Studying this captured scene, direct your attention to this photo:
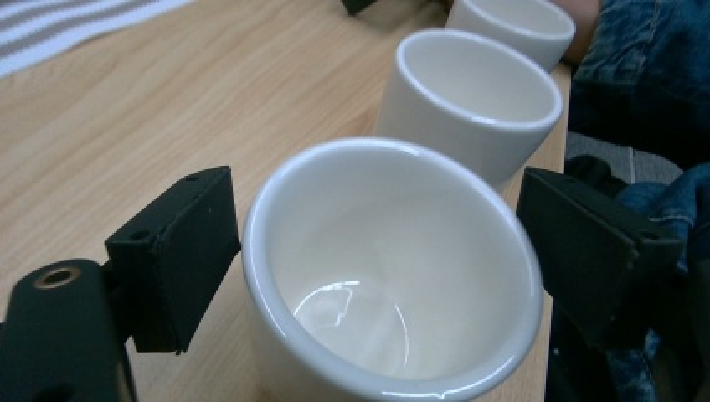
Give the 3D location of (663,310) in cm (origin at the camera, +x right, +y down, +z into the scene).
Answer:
(5.6, 2.0, 6.5)

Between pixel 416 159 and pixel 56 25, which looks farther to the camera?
pixel 56 25

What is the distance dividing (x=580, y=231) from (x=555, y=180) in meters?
0.02

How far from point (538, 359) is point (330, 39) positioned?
9.53 inches

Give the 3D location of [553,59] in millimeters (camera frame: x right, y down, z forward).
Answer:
(100, -71, 180)

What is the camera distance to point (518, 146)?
12.0 centimetres

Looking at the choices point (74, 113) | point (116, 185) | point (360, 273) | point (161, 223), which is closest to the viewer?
point (161, 223)

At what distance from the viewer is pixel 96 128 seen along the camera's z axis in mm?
172

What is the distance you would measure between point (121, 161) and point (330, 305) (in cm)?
11.5

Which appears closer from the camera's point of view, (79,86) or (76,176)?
(76,176)

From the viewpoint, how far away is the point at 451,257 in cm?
10.4

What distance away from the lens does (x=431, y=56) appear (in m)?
0.15

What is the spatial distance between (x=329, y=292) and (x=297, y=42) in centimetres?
19.5

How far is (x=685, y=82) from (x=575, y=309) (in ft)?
1.05

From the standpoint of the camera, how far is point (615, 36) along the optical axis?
28.2 centimetres

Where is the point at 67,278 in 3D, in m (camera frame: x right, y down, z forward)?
(-0.051, 0.014, 0.064)

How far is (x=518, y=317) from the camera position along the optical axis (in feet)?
0.24

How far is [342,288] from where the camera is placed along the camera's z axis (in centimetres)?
13.6

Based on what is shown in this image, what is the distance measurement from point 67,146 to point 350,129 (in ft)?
0.45

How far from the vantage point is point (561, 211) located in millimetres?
81

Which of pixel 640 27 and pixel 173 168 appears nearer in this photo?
pixel 173 168

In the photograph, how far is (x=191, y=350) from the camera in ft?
0.39

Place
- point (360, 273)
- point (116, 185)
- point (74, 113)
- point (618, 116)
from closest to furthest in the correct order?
point (360, 273) < point (116, 185) < point (74, 113) < point (618, 116)
